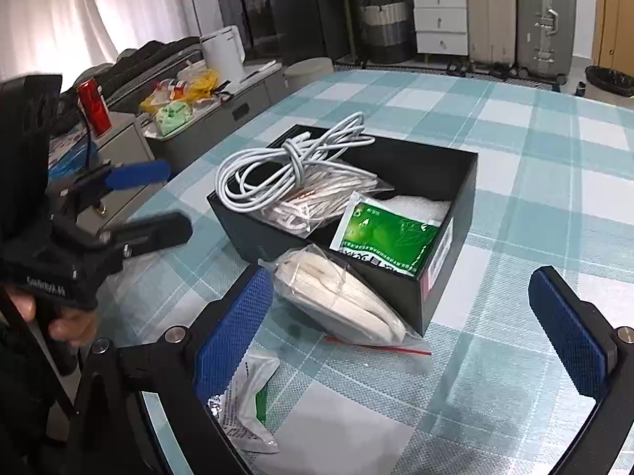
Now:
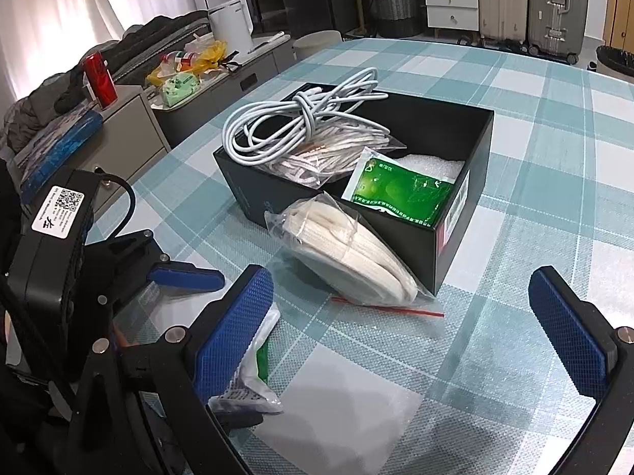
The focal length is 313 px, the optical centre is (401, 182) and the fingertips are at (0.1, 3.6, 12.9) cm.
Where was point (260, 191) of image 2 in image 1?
[253, 236]
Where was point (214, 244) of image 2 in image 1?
[210, 283]
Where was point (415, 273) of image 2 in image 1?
[403, 316]
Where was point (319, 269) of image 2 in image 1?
[311, 313]
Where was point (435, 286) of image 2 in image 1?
[423, 327]
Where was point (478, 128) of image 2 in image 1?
[463, 170]
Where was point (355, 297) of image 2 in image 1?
[347, 336]
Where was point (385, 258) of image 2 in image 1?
[373, 304]
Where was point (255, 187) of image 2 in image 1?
[248, 232]
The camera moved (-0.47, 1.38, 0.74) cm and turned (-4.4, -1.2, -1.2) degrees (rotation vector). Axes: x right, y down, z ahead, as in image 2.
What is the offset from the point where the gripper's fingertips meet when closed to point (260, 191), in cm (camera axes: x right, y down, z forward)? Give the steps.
Match in image 1: (253, 236)
Lens distortion: too large to triangulate
Estimated depth ≈ 19.6 cm
Right of the camera ≈ -9.5 cm
Down from the camera ≈ 0.6 cm
From the fingertips = (right, down, depth) - fingertips = (-9.5, 0.6, 19.6) - (0.1, 3.6, 12.9) = (-9.6, -3.0, 6.7) cm
Between the fingers? no
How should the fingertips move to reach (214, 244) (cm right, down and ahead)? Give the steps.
Match in image 1: (210, 283)
Lens distortion: too large to triangulate
Estimated depth ≈ 23.1 cm
Right of the camera ≈ -16.2 cm
Down from the camera ≈ 5.4 cm
From the fingertips = (right, down, depth) - fingertips = (-16.2, 5.4, 23.1) - (0.1, 3.6, 12.9) = (-16.3, 1.8, 10.2) cm
Between the fingers? no
